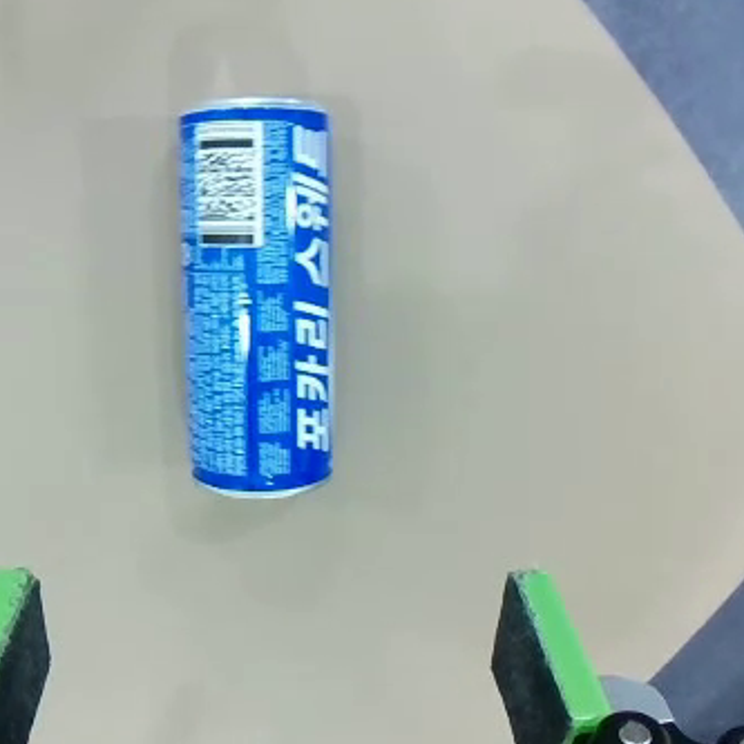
Please report the distance between the lens and the can. Answer in a sentence.
Answer:
The can sits about 25.6 centimetres away.
The can — how long is it? Tell me briefly.
Answer:
Approximately 12.9 centimetres.
Compared to 10 centimetres, is the can wider? True or false?
Answer:
False
